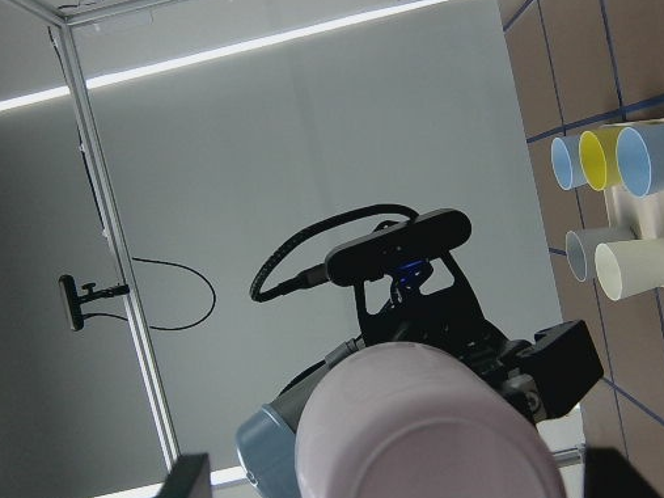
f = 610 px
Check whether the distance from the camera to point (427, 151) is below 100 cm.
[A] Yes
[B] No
B
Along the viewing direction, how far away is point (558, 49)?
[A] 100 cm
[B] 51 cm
A
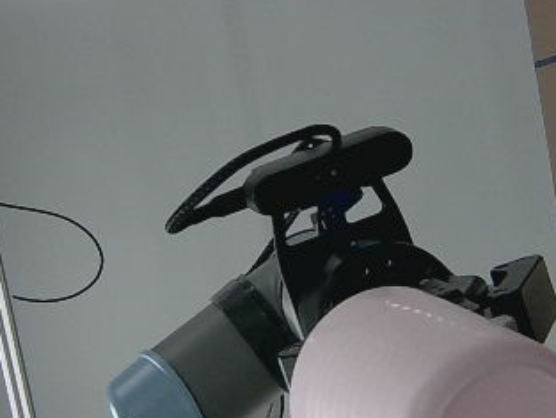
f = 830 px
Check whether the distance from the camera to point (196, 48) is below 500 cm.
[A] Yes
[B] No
A
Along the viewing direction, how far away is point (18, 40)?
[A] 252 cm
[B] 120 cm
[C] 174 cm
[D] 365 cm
A
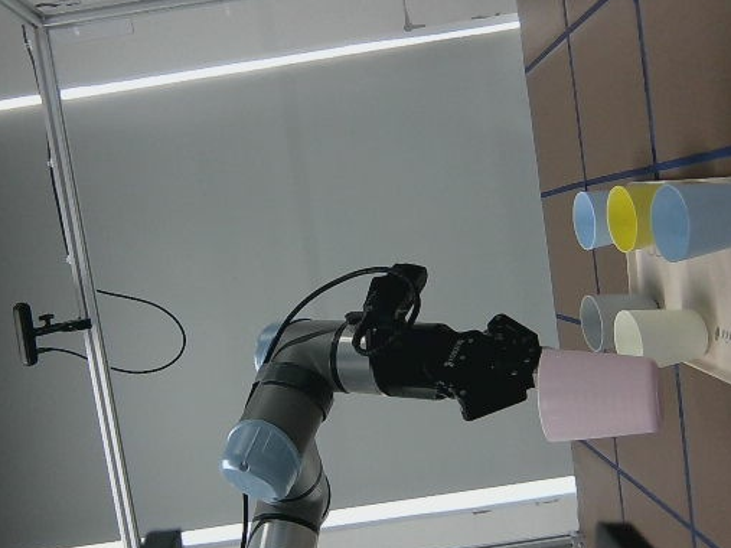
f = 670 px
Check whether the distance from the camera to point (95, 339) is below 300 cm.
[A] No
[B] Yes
B
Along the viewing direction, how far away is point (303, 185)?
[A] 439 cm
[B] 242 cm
B
